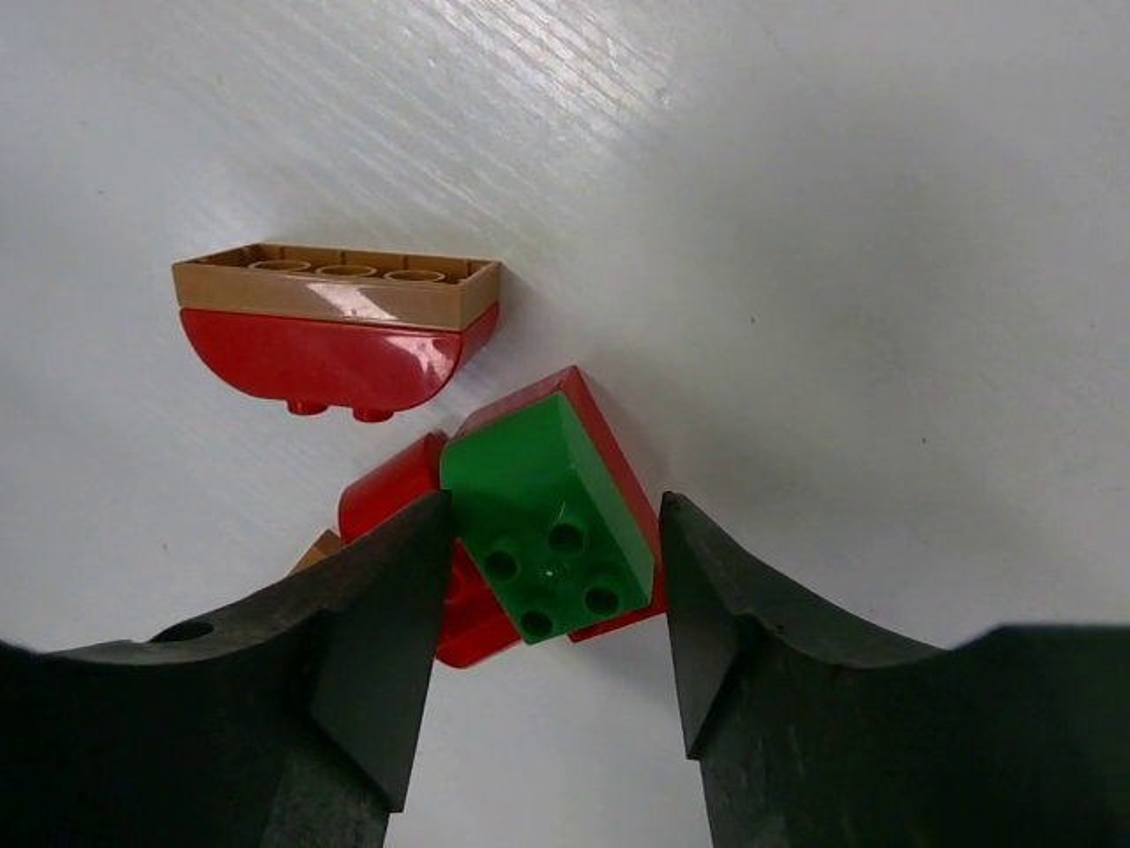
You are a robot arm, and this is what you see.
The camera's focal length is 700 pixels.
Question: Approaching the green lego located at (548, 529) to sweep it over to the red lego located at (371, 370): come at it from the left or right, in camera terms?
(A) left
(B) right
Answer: B

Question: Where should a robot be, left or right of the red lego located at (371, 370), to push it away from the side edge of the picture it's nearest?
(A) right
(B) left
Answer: B

